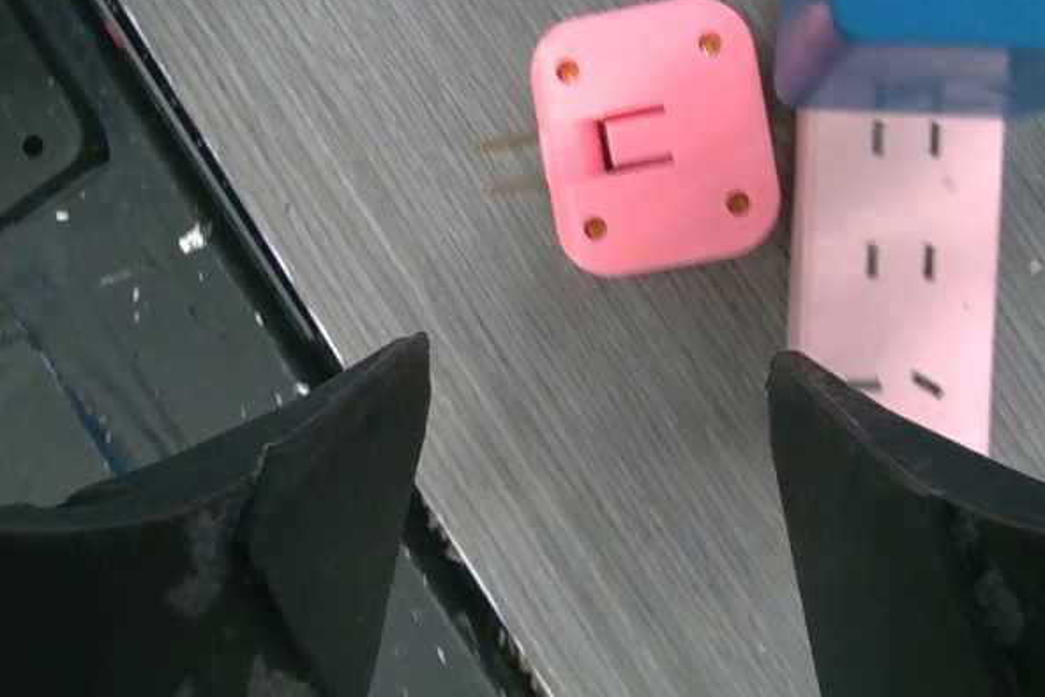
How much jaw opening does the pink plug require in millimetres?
56 mm

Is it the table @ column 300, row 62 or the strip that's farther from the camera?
the table

